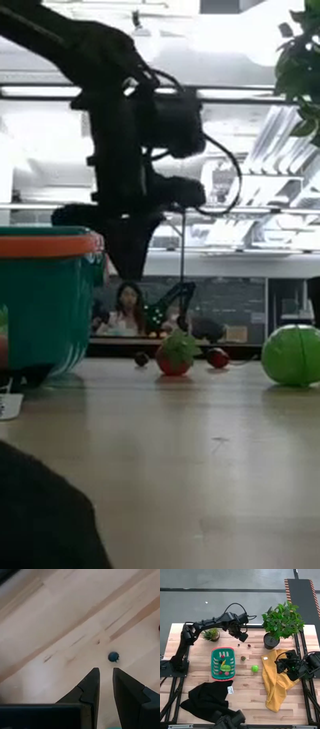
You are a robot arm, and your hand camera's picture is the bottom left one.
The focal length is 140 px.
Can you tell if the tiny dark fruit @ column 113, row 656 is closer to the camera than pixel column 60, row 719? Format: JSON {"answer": false}
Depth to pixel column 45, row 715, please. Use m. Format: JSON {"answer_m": 0.036}
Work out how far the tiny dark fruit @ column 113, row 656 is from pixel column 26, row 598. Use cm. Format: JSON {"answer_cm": 13.5}
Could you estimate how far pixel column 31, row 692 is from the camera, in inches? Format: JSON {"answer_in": 8.5}
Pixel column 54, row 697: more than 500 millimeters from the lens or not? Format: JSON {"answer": false}
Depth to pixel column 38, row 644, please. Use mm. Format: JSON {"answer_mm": 201}
